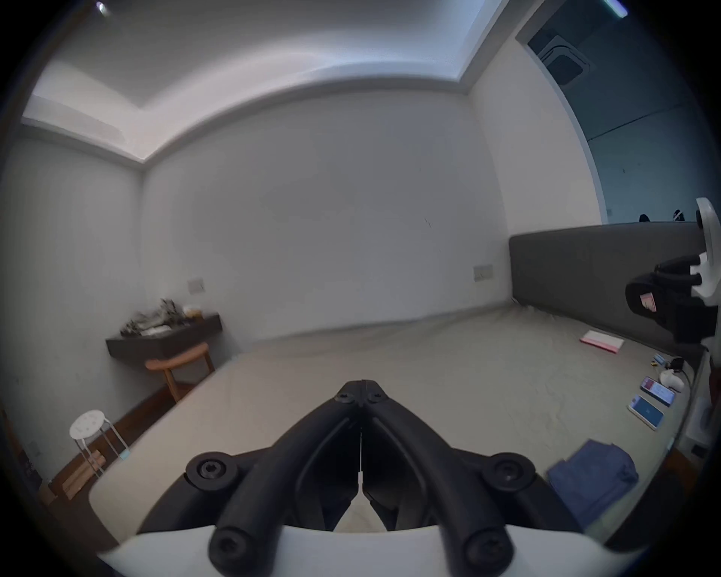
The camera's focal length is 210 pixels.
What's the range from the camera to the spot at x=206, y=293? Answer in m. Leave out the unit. 1.37
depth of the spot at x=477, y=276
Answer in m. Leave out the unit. 1.41
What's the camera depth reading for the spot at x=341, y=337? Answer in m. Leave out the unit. 1.28
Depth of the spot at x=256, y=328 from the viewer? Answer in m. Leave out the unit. 1.42
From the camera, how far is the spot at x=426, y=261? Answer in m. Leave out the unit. 1.39
